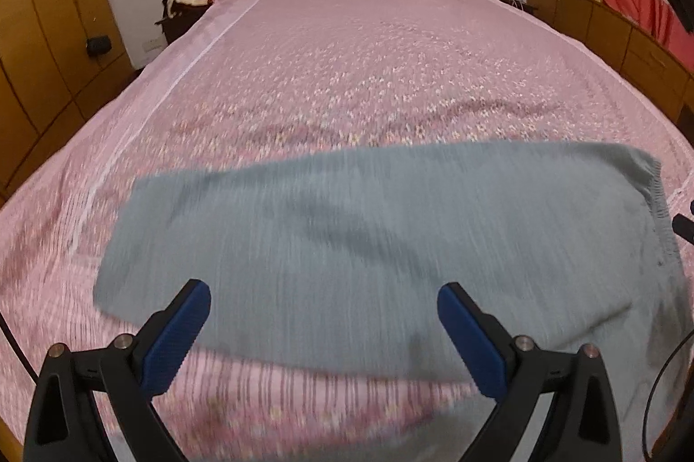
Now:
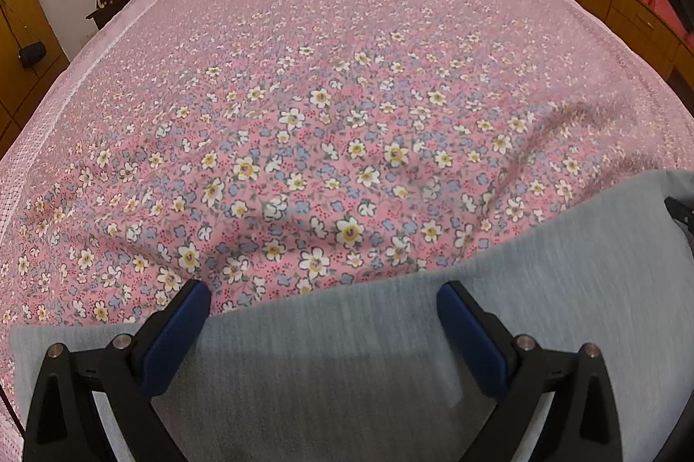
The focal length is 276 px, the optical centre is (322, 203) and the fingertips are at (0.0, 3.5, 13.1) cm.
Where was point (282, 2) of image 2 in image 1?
[336, 43]
